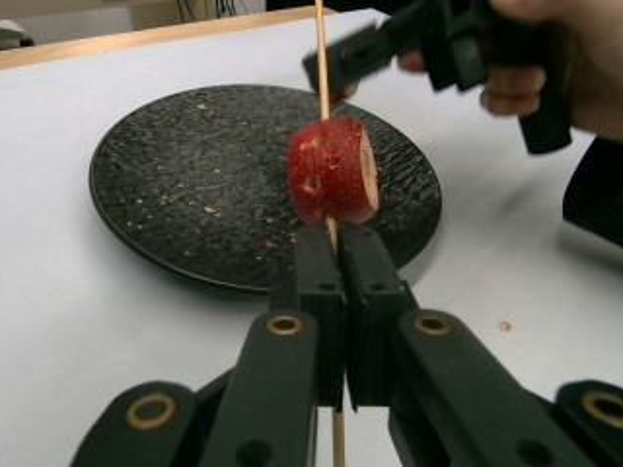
**Estimate the distance that separates the spot at 538,339 and the spot at 452,325. Report lengths in millimetres.**
179 mm

**Does the spot at 485,30 lie beyond 350 mm of the camera? Reply YES or NO.**
NO

**Which is the more faraway one, the spot at 538,339 or the spot at 133,55?**
The spot at 133,55

